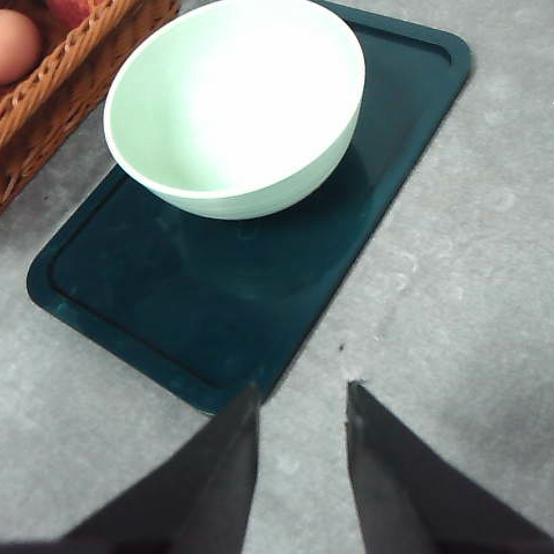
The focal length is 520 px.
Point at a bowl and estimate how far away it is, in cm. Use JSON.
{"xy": [230, 111], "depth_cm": 31.3}
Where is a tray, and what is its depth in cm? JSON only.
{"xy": [207, 304], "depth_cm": 27.5}
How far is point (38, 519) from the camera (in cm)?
24.5
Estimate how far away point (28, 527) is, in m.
0.244
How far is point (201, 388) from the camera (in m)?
0.252
